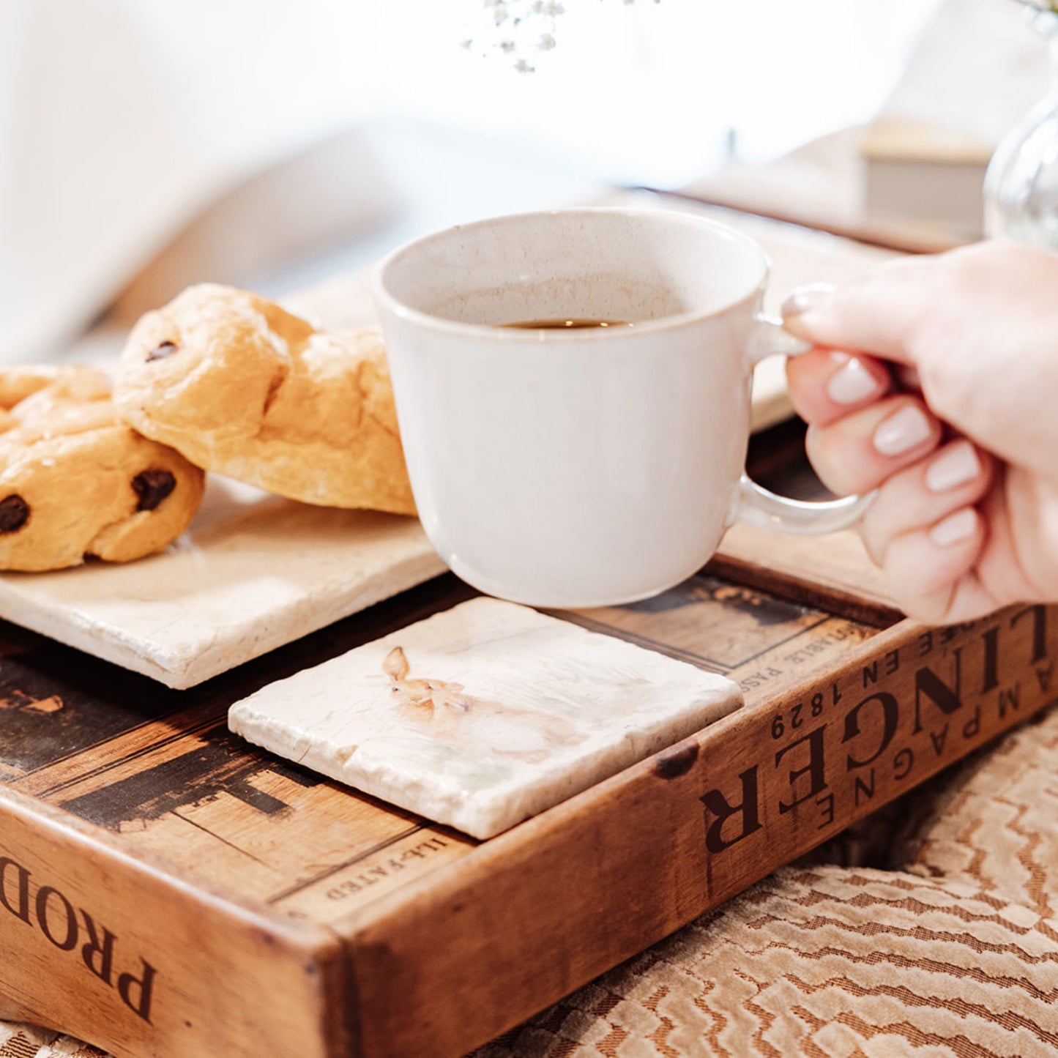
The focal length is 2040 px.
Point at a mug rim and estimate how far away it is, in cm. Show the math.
Location: (578, 332)
Edge pixels: (371, 291), (768, 269)
Size in pixels = sqrt((768 - 371)**2 + (291 - 269)**2) = 398 px
Actual size ~ 8.9 cm
Depth = focal length * actual size / size in pixels = 2040 * 8.9 / 398 = 45.6 cm
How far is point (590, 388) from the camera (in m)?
0.451
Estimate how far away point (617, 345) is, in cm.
44.7
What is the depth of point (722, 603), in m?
0.614
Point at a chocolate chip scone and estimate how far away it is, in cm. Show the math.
Location: (266, 399)
Edge pixels: (129, 337), (406, 471)
Size in pixels = sqrt((406 - 129)**2 + (471 - 337)**2) = 308 px
Actual size ~ 9.1 cm
Depth = focal length * actual size / size in pixels = 2040 * 9.1 / 308 = 60.3 cm
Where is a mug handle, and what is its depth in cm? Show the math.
Location: (782, 506)
Edge pixels: (763, 313), (801, 534)
Size in pixels = sqrt((801 - 763)**2 + (534 - 313)**2) = 224 px
Actual size ~ 5.4 cm
Depth = focal length * actual size / size in pixels = 2040 * 5.4 / 224 = 49.2 cm
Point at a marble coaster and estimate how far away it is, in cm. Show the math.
Location: (482, 713)
Edge pixels: (233, 730), (741, 696)
Size in pixels = sqrt((741 - 233)**2 + (730 - 696)**2) = 509 px
Actual size ~ 13.3 cm
Depth = focal length * actual size / size in pixels = 2040 * 13.3 / 509 = 53.3 cm
